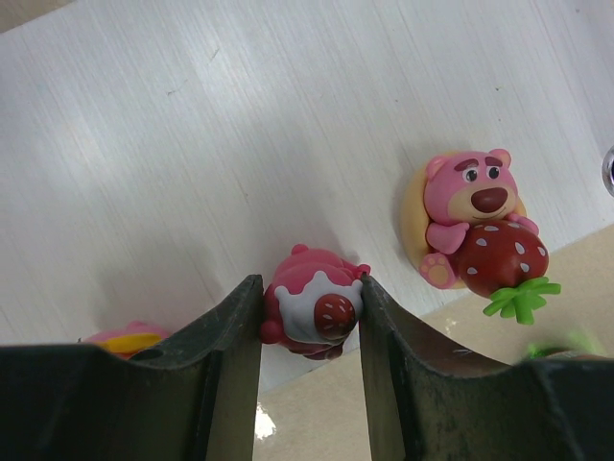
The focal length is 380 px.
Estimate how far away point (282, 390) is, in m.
0.246
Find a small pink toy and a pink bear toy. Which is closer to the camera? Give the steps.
Small pink toy: at (312, 298), depth ~ 12.0 cm
Pink bear toy: at (470, 191), depth ~ 14.4 cm
Depths: 12.0 < 14.4
Closer to the camera: small pink toy
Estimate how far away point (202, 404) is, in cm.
6.2
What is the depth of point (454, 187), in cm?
14.8
